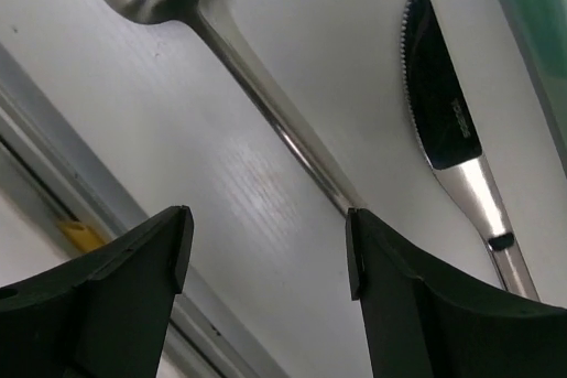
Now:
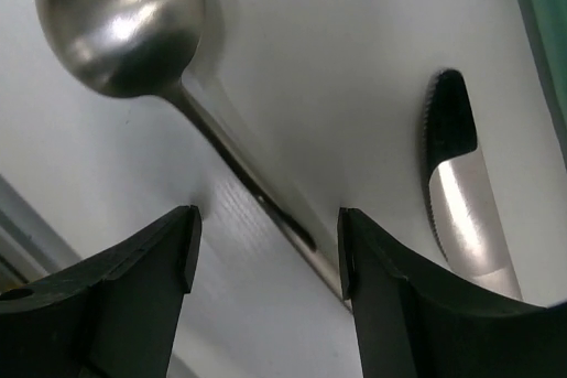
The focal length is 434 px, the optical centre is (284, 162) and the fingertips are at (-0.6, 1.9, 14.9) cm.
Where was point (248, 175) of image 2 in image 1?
[257, 94]
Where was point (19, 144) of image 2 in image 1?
[70, 80]
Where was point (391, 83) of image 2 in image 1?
[372, 7]
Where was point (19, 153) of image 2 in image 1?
[70, 88]
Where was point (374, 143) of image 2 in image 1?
[361, 61]
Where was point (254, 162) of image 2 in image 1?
[261, 81]
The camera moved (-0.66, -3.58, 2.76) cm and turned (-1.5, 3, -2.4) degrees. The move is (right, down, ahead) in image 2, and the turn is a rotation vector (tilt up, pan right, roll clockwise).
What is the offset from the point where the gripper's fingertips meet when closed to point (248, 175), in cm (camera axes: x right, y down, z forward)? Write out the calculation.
Same point in image 1: (257, 94)
Lens distortion: small
Corrected for the turn = (257, 94) rotated by (1.5, -3, 2.4) degrees = (237, 80)
Shift in y = 80 − 175 = -95 px
Pixels from centre = 80 − 162 = -82 px
Depth = (focal length × move down − pixels from centre × move ahead) / shift = (434 × (-3.58) − (-82) × 2.76) / (-95) = (-1553.72 − (-226.32)) / (-95) = -1327.4 / (-95) = 14.0 cm
Right of the camera = (x − centre x) × depth / focal length = (248 − 284) × 14.0 / 434 = -1.2 cm
Down from the camera = (y − centre y) × depth / focal length = (175 − 162) × 14.0 / 434 = 0.4 cm
Offset = (right, down, depth) − fingertips = (-1.2, 0.4, 14.0) − (-0.6, 1.9, 14.9) = (-0.6, -1.5, -0.9) cm
If I closed now, would that point be between the fingertips? maybe
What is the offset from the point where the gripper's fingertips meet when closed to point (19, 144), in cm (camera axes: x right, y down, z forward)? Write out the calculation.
Same point in image 1: (70, 80)
Lens distortion: small
Corrected for the turn = (70, 80) rotated by (1.5, -3, 2.4) degrees = (44, 56)
Shift in y = 56 − 144 = -88 px
Pixels from centre = 56 − 162 = -106 px
Depth = (focal length × move down − pixels from centre × move ahead) / shift = (434 × (-3.58) − (-106) × 2.76) / (-88) = (-1553.72 − (-292.56)) / (-88) = -1261.16 / (-88) = 14.3 cm
Right of the camera = (x − centre x) × depth / focal length = (19 − 284) × 14.3 / 434 = -8.7 cm
Down from the camera = (y − centre y) × depth / focal length = (144 − 162) × 14.3 / 434 = -0.6 cm
Offset = (right, down, depth) − fingertips = (-8.7, -0.6, 14.3) − (-0.6, 1.9, 14.9) = (-8.1, -2.5, -0.6) cm
If I closed now, would that point be between the fingertips? no
